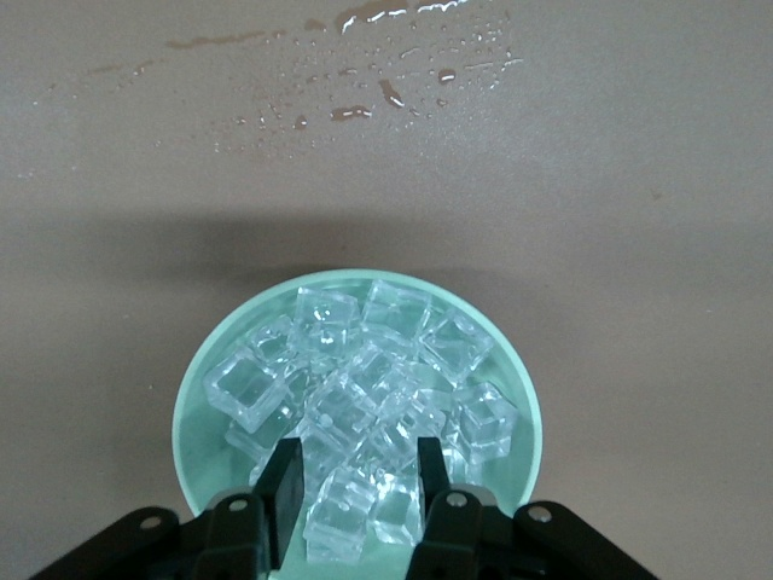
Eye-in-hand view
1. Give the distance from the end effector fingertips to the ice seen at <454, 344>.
approx. 5.5 centimeters
